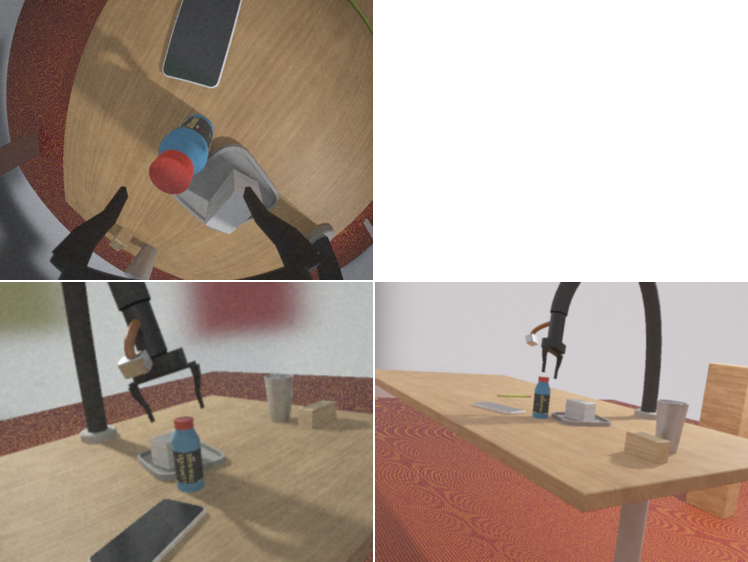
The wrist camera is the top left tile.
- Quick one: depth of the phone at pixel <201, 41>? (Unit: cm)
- That's 15 cm.
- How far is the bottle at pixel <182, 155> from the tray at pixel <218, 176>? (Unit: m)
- roughly 0.13 m
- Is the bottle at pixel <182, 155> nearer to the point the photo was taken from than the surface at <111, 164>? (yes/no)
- yes
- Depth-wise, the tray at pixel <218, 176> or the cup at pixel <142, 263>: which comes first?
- The tray, by the look of it.
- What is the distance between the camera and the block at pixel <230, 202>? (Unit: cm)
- Depth: 17 cm.
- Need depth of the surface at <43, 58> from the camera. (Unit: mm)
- Roughly 1043 mm from the viewpoint.
